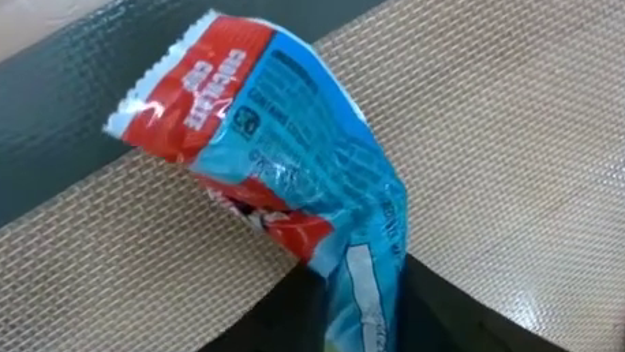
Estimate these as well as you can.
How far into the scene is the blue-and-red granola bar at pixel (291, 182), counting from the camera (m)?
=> Depth: 0.082 meters.
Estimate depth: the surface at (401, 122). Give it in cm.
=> Its depth is about 11.1 centimeters.
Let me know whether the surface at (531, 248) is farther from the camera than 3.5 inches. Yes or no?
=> yes
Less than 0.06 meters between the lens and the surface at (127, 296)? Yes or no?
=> no
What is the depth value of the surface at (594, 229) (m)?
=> The surface at (594, 229) sits about 0.139 meters away.
